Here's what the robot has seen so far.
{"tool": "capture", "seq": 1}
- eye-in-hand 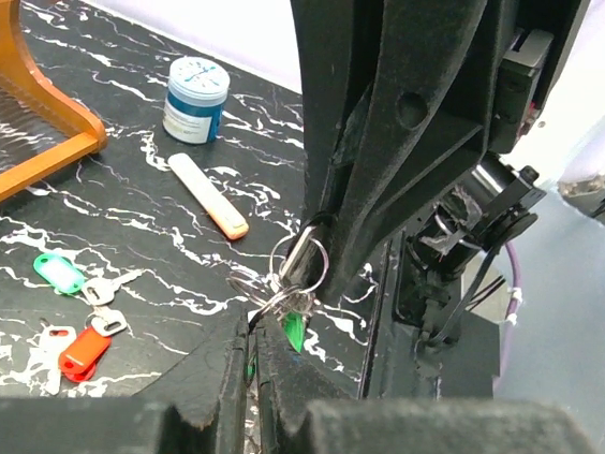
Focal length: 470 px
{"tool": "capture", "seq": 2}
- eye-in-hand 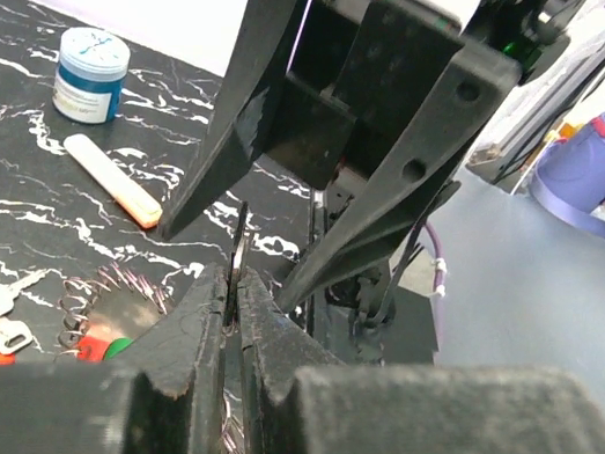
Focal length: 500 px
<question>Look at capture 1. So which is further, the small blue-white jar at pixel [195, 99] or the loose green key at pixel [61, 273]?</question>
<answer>small blue-white jar</answer>
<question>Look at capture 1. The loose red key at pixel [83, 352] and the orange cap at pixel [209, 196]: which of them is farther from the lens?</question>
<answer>orange cap</answer>
